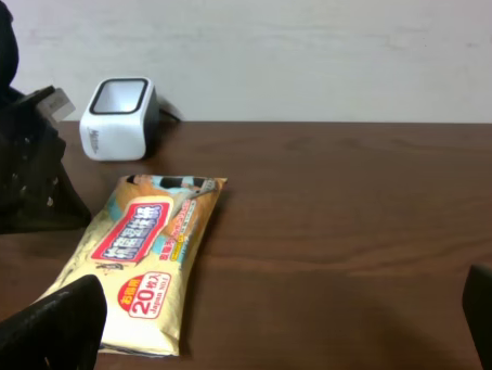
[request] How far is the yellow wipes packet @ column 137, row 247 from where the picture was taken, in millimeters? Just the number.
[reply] 290
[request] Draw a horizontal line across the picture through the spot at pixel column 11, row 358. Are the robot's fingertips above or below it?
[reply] above
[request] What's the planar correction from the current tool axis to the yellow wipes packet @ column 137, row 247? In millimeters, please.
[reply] left: 117 and down: 104
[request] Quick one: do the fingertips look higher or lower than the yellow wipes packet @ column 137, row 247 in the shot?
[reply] lower
